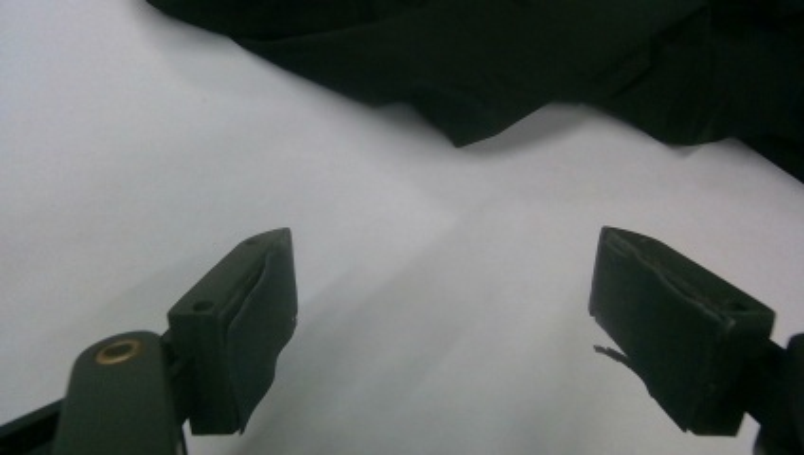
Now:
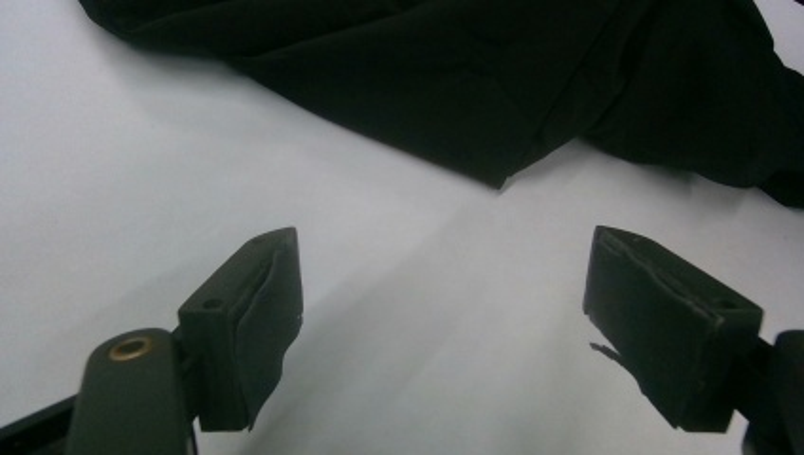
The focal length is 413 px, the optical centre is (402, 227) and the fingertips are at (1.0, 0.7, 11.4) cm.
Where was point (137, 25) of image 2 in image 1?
[177, 1]
